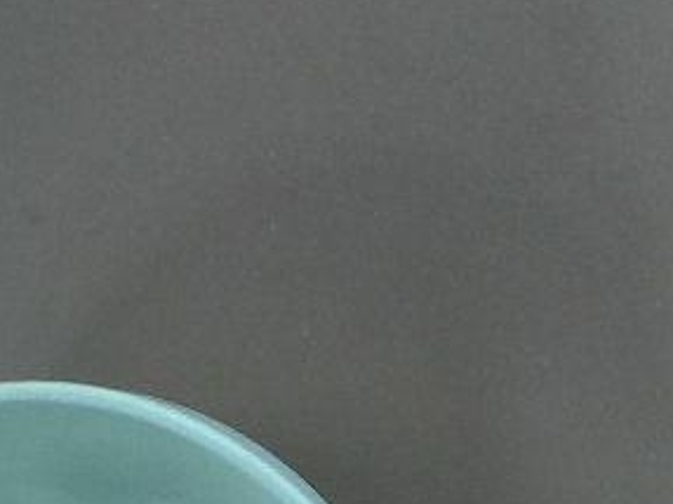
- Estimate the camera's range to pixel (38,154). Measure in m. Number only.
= 0.239
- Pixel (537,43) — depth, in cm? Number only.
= 22.4
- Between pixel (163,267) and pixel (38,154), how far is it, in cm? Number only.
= 3.9
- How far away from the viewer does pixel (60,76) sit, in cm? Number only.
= 23.8
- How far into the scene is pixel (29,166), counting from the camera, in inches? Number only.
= 9.4
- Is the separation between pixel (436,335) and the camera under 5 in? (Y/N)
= N
